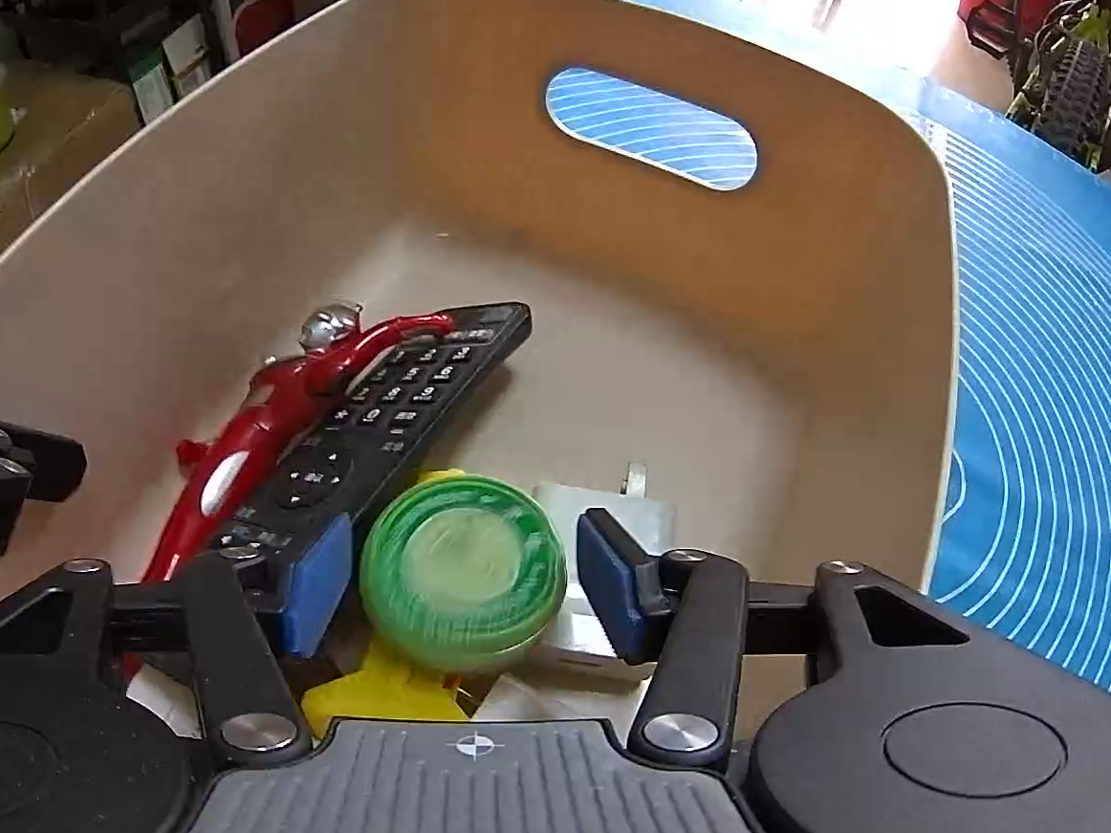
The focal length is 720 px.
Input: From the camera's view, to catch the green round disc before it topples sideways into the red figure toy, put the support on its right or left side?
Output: left
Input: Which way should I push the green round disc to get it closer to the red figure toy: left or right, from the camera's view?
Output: left
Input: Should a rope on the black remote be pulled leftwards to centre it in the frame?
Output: no
